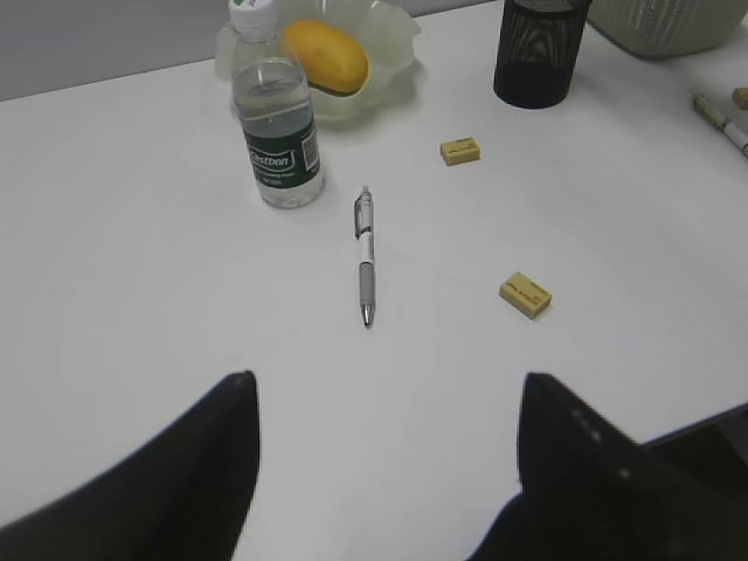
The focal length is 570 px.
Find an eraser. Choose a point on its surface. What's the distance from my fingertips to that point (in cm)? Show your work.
Where the fingertips would meet: pixel (385, 411), depth ≈ 12.0 cm
Eraser: pixel (525, 293), depth ≈ 42.3 cm
Forward = object depth - fingertip depth = 42.3 - 12.0 = 30.3 cm
Right of the fingertips ≈ 10.8 cm
Down from the fingertips ≈ -0.7 cm
Straight-line distance = sqrt(forward^2 + right^2 + down^2) = sqrt(30.3^2 + 10.8^2 + (-0.7)^2) = 32.2 cm
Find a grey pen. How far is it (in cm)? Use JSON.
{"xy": [365, 254], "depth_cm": 45.9}
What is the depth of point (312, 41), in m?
0.593
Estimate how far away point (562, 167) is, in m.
0.530
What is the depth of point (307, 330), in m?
0.423
